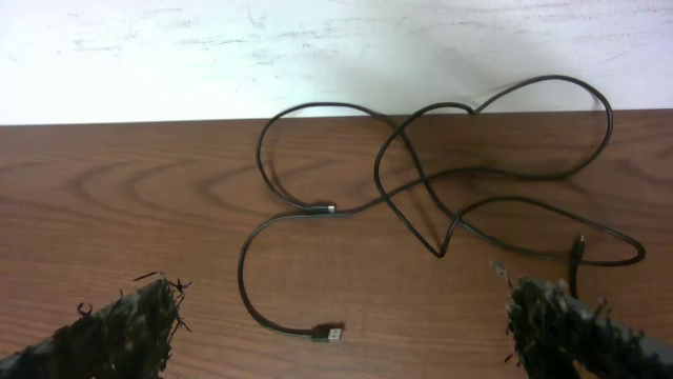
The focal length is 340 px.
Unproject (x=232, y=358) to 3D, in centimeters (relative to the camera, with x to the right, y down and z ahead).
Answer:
(-10.8, 18.4, 36.5)

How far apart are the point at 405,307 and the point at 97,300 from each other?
0.369 m

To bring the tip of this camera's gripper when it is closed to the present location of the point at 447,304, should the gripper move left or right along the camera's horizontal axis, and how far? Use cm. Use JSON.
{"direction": "right", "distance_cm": 11.9}

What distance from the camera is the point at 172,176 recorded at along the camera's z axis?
464 mm

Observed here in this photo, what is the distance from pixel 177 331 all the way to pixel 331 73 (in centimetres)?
34.0

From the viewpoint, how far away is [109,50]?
0.370 m

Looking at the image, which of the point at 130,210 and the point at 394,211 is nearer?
the point at 394,211

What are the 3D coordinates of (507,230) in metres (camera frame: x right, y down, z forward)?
(0.191, 0.047, 0.372)

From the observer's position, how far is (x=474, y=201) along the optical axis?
1.275 feet

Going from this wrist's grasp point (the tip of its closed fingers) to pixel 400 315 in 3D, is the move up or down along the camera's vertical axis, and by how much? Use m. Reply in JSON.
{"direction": "down", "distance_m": 0.099}

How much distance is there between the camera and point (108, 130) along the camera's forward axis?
1.681ft

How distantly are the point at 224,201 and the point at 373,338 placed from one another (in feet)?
0.799

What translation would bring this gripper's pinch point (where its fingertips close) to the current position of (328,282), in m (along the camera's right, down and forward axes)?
(-0.005, 0.071, 0.285)

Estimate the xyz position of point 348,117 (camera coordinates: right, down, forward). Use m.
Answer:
(0.020, -0.094, 0.456)

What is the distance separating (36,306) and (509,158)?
0.608 meters

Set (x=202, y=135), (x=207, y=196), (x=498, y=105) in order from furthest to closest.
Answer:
(x=202, y=135)
(x=207, y=196)
(x=498, y=105)

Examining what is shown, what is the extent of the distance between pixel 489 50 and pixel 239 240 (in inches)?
13.56

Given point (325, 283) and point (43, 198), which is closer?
point (325, 283)

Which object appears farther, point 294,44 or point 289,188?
point 289,188

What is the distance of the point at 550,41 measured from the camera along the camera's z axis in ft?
1.050

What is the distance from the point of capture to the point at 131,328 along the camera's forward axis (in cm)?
7.9

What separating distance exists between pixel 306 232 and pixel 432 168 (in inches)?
6.66

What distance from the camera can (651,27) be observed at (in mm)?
300

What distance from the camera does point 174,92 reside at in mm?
433

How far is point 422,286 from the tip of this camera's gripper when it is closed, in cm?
29.4

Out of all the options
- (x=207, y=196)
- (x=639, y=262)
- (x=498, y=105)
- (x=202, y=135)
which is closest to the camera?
(x=639, y=262)

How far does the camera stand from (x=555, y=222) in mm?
366
